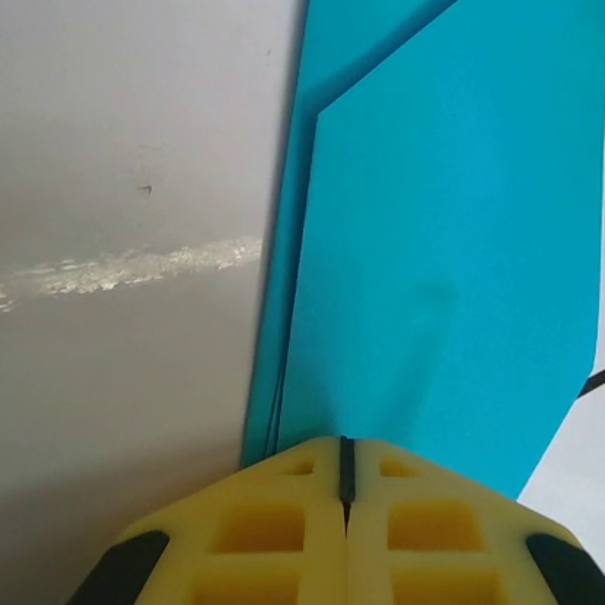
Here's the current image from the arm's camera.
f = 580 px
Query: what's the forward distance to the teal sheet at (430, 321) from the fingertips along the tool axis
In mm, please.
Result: The teal sheet at (430, 321) is 24 mm ahead.
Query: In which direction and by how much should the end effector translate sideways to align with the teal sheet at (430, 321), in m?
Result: Around 0.016 m to the right.
